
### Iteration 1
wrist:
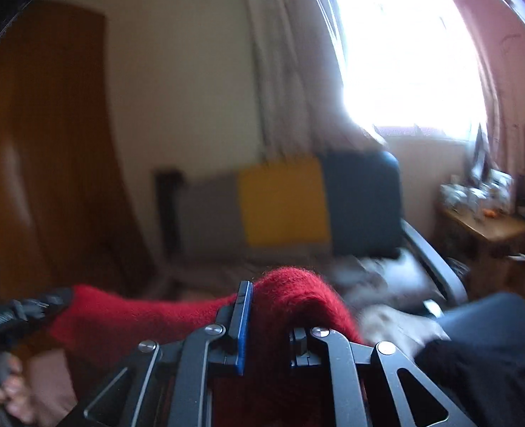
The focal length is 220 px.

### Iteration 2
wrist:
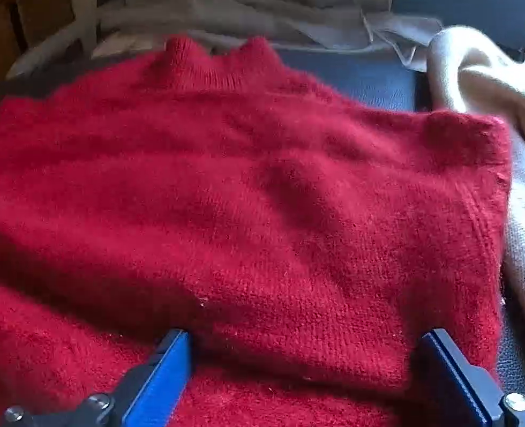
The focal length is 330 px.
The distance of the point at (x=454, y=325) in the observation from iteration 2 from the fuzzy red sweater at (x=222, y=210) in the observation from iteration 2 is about 11 cm.
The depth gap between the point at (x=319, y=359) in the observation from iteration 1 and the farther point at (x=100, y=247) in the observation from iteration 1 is 97 cm.
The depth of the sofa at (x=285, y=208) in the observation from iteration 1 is 97 cm.
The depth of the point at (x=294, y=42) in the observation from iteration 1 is 78 cm.
